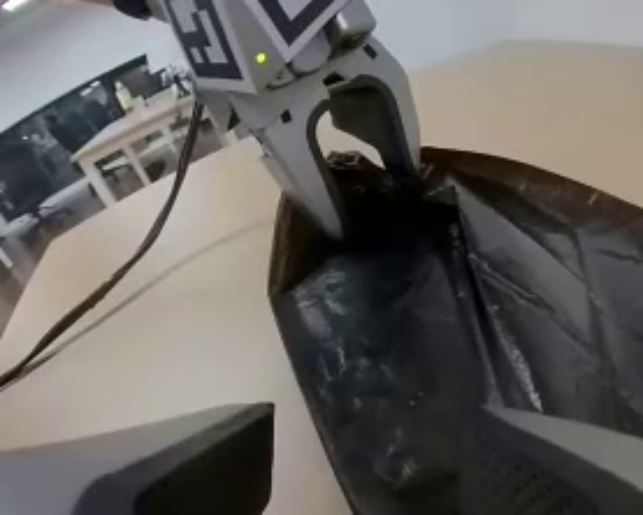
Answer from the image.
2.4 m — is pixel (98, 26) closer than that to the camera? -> Nope.
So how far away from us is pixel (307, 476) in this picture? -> 0.13 m.
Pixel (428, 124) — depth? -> 0.38 m.
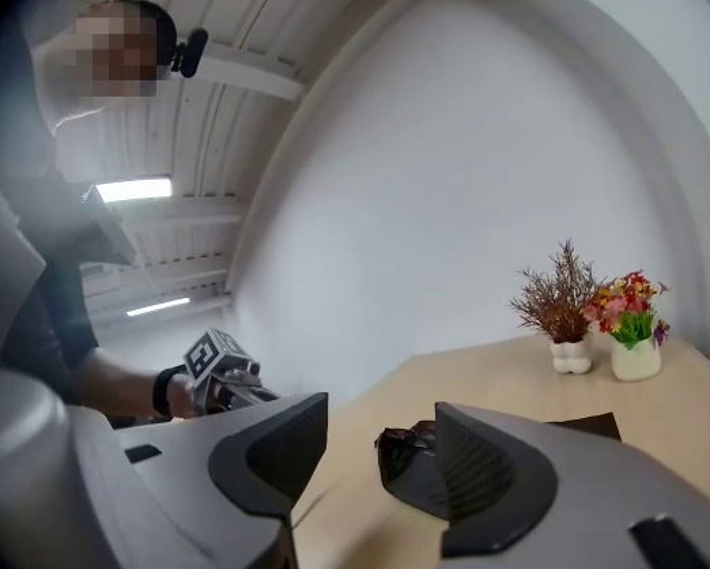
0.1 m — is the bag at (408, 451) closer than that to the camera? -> Nope.
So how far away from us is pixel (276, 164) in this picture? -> 1.73 m.
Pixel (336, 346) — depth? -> 1.56 m.
